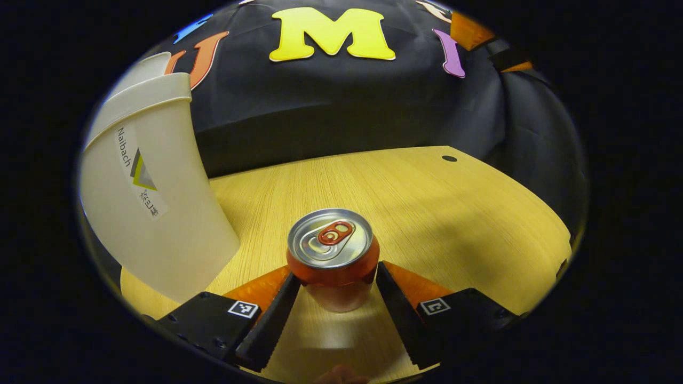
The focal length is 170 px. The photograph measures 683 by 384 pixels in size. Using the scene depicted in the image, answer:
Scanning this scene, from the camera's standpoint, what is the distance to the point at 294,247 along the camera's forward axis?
0.314 feet

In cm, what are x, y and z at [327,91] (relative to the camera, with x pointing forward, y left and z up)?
(34.9, 3.0, 29.8)

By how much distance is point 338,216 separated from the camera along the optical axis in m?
0.110

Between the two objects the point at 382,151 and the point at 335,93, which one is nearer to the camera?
the point at 335,93

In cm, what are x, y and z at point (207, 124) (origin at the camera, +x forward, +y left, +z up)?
(30.5, 34.6, 21.4)

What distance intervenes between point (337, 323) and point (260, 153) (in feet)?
1.535

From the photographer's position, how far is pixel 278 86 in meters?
0.310

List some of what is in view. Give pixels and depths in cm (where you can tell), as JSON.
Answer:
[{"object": "pop can", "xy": [332, 256], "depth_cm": 9.0}, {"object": "white bin", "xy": [155, 202]}, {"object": "light wooden table", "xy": [427, 213], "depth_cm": 25.8}]

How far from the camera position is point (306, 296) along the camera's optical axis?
15.6 cm

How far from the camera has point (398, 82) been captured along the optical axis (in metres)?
0.359

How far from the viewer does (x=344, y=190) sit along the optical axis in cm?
33.8

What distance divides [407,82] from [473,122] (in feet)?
1.144

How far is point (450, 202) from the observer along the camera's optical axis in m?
0.274

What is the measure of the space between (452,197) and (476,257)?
158mm

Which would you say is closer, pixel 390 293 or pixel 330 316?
pixel 390 293

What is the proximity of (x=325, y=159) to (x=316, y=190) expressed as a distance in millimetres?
176

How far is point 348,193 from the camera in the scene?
327mm

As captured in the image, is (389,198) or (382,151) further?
(382,151)
